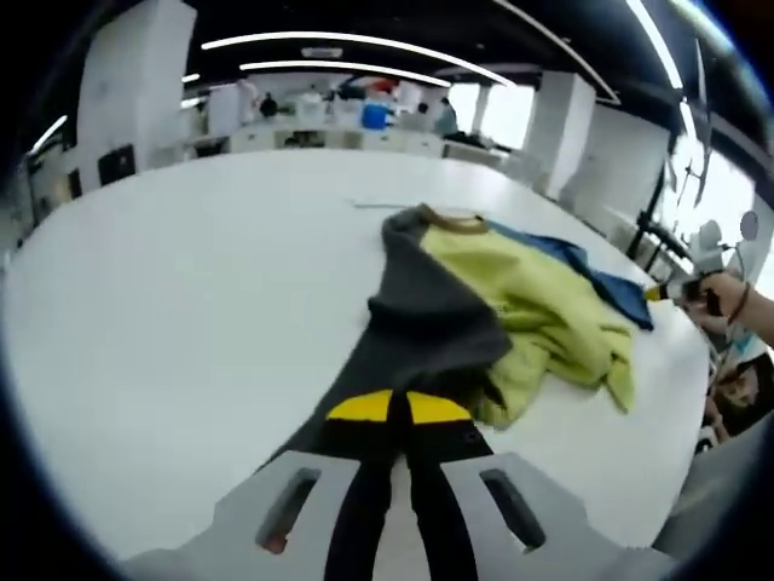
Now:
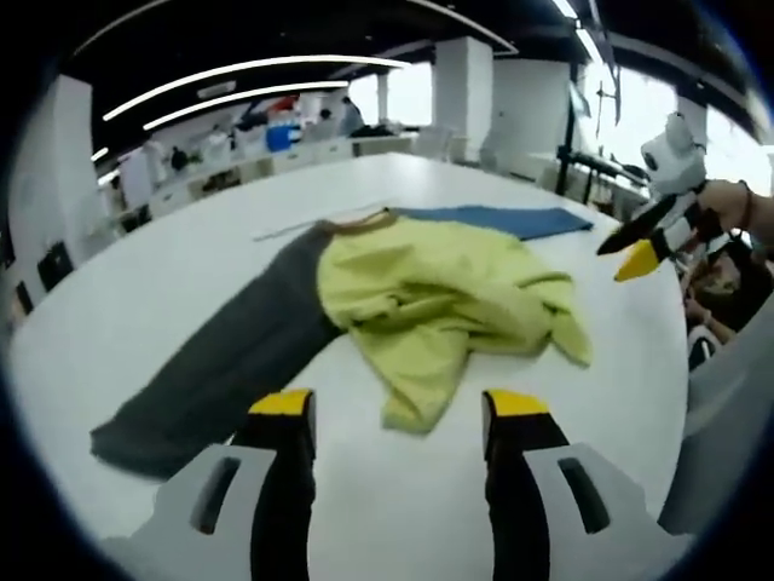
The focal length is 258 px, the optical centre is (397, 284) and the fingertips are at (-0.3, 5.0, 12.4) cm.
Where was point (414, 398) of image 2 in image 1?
[505, 397]
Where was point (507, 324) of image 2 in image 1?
[582, 357]
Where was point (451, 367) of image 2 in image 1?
[535, 379]
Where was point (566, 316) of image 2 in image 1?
[623, 366]
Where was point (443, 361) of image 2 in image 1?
[531, 371]
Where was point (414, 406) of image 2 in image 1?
[504, 404]
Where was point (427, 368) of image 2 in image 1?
[518, 374]
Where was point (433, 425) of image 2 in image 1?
[508, 425]
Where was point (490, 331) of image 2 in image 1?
[567, 358]
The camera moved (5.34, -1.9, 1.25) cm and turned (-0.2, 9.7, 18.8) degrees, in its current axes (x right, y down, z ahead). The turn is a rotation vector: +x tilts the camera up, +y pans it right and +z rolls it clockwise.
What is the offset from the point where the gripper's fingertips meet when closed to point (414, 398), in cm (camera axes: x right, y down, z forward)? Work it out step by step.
In image 1: (505, 397)
Lens distortion: too large to triangulate
Depth by eye ≈ 14.9 cm
Right of the camera ≈ 1.1 cm
Down from the camera ≈ 7.1 cm
Offset = (right, down, depth) - fingertips = (1.1, 7.1, 14.9) - (-0.3, 5.0, 12.4) = (1.4, 2.1, 2.5) cm
Between the fingers? no
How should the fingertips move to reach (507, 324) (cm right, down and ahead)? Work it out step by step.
In image 1: (582, 357)
Lens distortion: too large to triangulate
Depth by eye ≈ 17.2 cm
Right of the camera ≈ 8.0 cm
Down from the camera ≈ 2.9 cm
Offset = (right, down, depth) - fingertips = (8.0, 2.9, 17.2) - (-0.3, 5.0, 12.4) = (8.3, -2.1, 4.8) cm
Between the fingers? no
